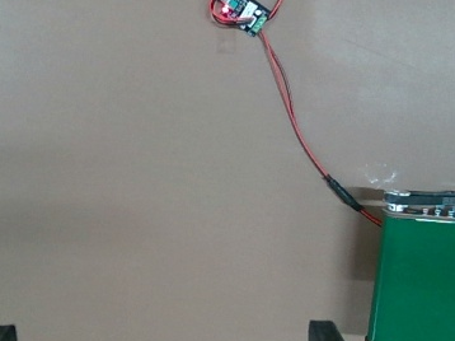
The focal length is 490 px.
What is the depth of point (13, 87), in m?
0.58
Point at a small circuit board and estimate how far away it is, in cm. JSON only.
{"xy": [239, 8], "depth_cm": 56.6}
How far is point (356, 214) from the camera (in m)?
0.60
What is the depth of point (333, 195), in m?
0.60
